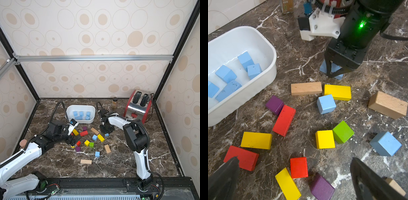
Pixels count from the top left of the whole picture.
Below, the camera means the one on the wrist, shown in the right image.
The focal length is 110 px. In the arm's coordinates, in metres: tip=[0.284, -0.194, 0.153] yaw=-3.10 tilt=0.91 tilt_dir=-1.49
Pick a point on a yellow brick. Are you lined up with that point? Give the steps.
Yellow brick: at (337, 92)
Going straight down, the gripper lands at: (298, 159)
Offset right in the image: about 0.094 m
Offset up in the image: about 0.130 m
Image right, in the arm's axes = (cos(yaw), sin(yaw)) = (cos(-3.10), sin(-3.10)) = (-0.999, -0.042)
Image up, in the arm's axes = (-sin(yaw), cos(yaw)) = (0.042, -0.999)
Move = offset right * image right + offset up * image up = 0.094 * (-0.999, -0.042) + 0.130 * (0.042, -0.999) = (-0.088, -0.134) m
Goal = tip + move = (0.284, -0.194) + (-0.088, -0.134) = (0.196, -0.328) m
Distance to move = sqrt((-0.088)^2 + (-0.134)^2) = 0.160 m
Lined up (within 0.02 m)? 0.160 >= 0.02, so no
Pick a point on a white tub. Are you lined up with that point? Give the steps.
White tub: at (272, 50)
Going straight down, the gripper lands at: (298, 159)
Offset right in the image: about -0.054 m
Offset up in the image: about 0.208 m
Image right, in the arm's axes = (cos(yaw), sin(yaw)) = (cos(-3.10), sin(-3.10)) = (-0.999, -0.042)
Image up, in the arm's axes = (-sin(yaw), cos(yaw)) = (0.042, -0.999)
Move = offset right * image right + offset up * image up = -0.054 * (-0.999, -0.042) + 0.208 * (0.042, -0.999) = (0.063, -0.206) m
Goal = tip + move = (0.284, -0.194) + (0.063, -0.206) = (0.347, -0.400) m
Distance to move = sqrt(0.063^2 + (-0.206)^2) = 0.215 m
Lined up (within 0.02 m)? 0.215 >= 0.02, so no
